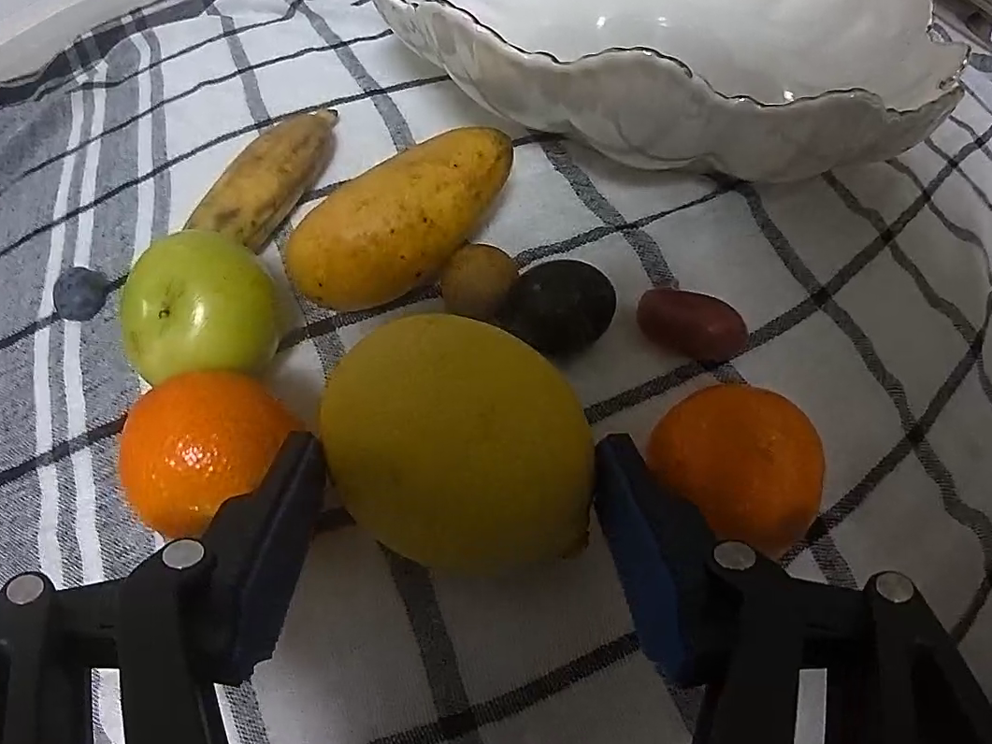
If a sheet were pulled sideways across the picture so it covered the big yellow citrus seen at [454, 445] before the green apple seen at [199, 304], which side would it come from, right or left?
A) left
B) right
Answer:
B)
If I drag the big yellow citrus seen at [454, 445] straight away from the green apple seen at [199, 304], which way does it move in the image, left or right?
A) right
B) left
Answer:
A)
In a left-right mirrored copy of this photo, which side shows the banana seen at [267, 178], left or right?
A) right
B) left
Answer:
A)
To give the red fruit seen at [695, 323] more sideways clearance from the small tan fruit seen at [478, 281], which way should the red fruit seen at [695, 323] be slid in the image, left or right?
A) left
B) right
Answer:
B)
Suppose a depth-based mist overlay is applied to the picture. Which of the big yellow citrus seen at [454, 445] or the small tan fruit seen at [478, 281] would be hidden more by the mist?
A) the big yellow citrus
B) the small tan fruit
Answer:
B)
If a sensor reports each object's distance from the lens in meters, which reading would be higher, the dark plum seen at [558, 307] or the big yellow citrus seen at [454, 445]?
A) the big yellow citrus
B) the dark plum
Answer:
B)
